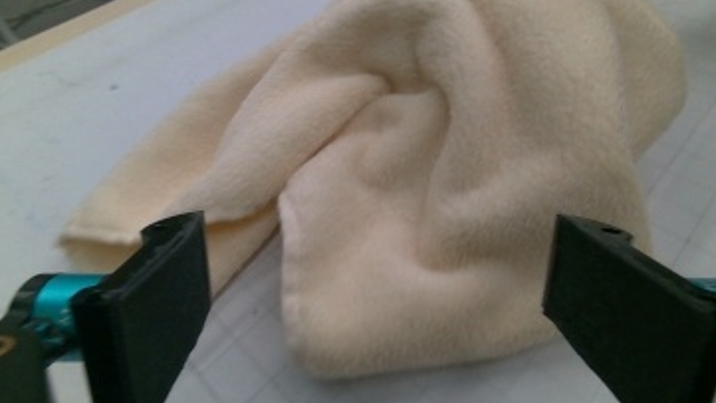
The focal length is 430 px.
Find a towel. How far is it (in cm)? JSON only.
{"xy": [469, 175], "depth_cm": 16.8}
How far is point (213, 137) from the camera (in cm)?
23.2
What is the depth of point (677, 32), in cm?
30.6
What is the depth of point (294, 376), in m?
0.176
